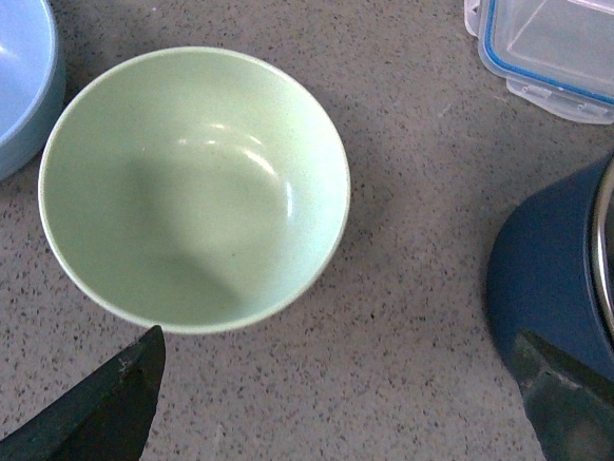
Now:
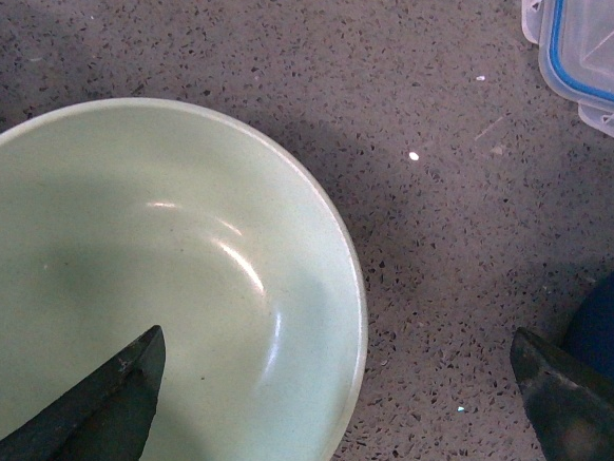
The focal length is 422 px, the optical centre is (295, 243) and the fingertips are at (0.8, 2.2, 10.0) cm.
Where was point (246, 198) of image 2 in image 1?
[272, 125]
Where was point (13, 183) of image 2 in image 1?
[118, 101]
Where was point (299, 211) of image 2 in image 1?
[310, 133]
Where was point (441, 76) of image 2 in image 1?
[406, 57]
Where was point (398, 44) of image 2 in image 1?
[375, 34]
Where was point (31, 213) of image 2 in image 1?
[123, 127]
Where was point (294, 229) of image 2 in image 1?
[306, 145]
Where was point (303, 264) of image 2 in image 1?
[310, 170]
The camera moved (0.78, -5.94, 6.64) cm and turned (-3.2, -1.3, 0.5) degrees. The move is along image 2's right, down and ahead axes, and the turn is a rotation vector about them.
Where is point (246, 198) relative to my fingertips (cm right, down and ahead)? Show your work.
Same point in image 1: (272, 125)
Lens distortion: small
Without the rotation = (272, 125) rotated by (3.2, 1.3, -0.5) degrees = (280, 99)
Parallax in y = 99 - 198 = -99 px
Pixels from centre = 99 - 243 = -144 px
Depth = (focal length · move down - pixels from centre · move ahead) / parallax = (422 · (-5.94) - (-144) · 6.64) / (-99) = (-2506.68 - (-956.16)) / (-99) = -1550.52 / (-99) = 15.7 cm
Right of the camera = (x - centre x) · depth / focal length = (246 - 295) · 15.7 / 422 = -1.8 cm
Down from the camera = (y - centre y) · depth / focal length = (198 - 243) · 15.7 / 422 = -1.7 cm
From the fingertips = (right, down, depth) - fingertips = (-1.8, -1.7, 15.7) - (0.8, 2.2, 10.0) = (-2.6, -3.9, 5.7) cm
Between the fingers? no
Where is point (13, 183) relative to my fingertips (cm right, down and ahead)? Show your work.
Same point in image 1: (118, 101)
Lens distortion: small
Without the rotation = (118, 101) rotated by (3.2, 1.3, -0.5) degrees = (124, 77)
Parallax in x = 124 - 13 = 111 px
Pixels from centre = 124 - 295 = -171 px
Depth = (focal length · move right - pixels from centre · move ahead) / parallax = (422 · 0.78 - (-171) · 6.64) / 111 = (329.16 - (-1135.44)) / 111 = 1464.6 / 111 = 13.2 cm
Right of the camera ≈ -9.0 cm
Down from the camera ≈ -1.9 cm
From the fingertips = (right, down, depth) - fingertips = (-9.0, -1.9, 13.2) - (0.8, 2.2, 10.0) = (-9.8, -4.1, 3.2) cm
Between the fingers? no
